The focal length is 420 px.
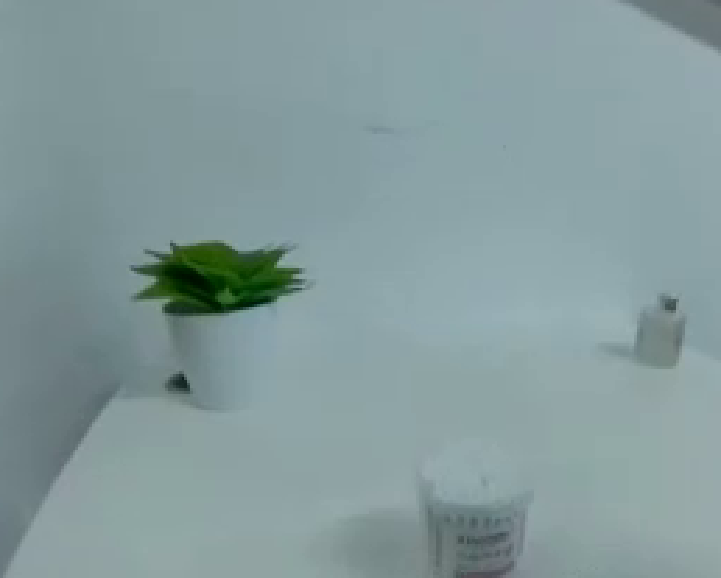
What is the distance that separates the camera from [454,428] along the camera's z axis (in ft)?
1.172

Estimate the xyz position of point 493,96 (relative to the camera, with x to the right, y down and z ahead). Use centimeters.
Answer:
(16.9, -27.7, 56.6)

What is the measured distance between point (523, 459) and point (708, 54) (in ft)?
2.751

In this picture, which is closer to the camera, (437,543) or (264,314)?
(437,543)

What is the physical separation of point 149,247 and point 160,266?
0.202 meters

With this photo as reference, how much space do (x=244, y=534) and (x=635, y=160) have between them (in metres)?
0.748

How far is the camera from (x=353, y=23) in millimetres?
527

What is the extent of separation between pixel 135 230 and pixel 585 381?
574mm

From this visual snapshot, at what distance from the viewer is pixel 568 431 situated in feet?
1.100

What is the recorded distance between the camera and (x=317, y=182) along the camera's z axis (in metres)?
0.558

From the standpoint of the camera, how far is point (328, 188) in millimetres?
561

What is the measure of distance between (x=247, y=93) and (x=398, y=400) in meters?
0.404

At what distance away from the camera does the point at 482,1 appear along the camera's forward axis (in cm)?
53.8

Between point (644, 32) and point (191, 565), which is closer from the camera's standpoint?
point (191, 565)

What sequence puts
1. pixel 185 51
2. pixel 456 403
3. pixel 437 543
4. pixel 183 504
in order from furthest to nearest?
pixel 185 51 > pixel 456 403 > pixel 183 504 > pixel 437 543

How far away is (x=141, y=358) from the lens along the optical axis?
552 mm

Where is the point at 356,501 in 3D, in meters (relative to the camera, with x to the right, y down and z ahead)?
(-0.009, 0.143, 0.273)

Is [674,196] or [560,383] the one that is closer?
[560,383]

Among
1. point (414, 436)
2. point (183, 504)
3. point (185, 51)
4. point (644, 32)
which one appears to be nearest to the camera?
point (183, 504)

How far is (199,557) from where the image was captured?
229mm

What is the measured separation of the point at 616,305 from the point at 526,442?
0.468 meters

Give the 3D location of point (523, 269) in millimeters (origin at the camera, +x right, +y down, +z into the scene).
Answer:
(245, -36, 620)

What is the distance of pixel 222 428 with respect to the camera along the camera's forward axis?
1.242 ft
